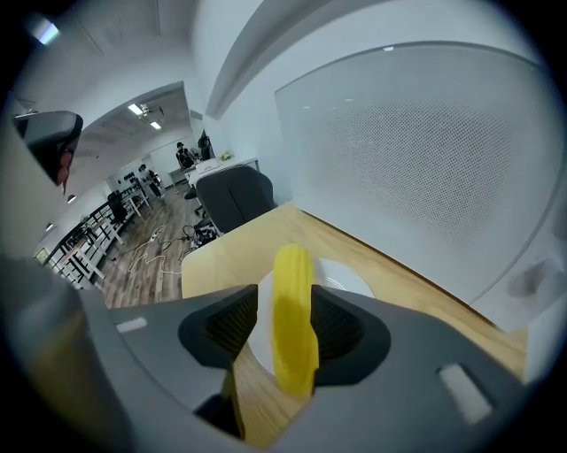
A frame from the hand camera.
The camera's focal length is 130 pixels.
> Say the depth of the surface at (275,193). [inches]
~45 in
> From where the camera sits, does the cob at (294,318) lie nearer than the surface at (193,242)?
yes
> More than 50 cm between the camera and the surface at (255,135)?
yes
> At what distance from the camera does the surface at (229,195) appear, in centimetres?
~67 cm
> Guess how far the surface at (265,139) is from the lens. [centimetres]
~87 cm
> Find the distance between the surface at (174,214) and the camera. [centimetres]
~243 cm
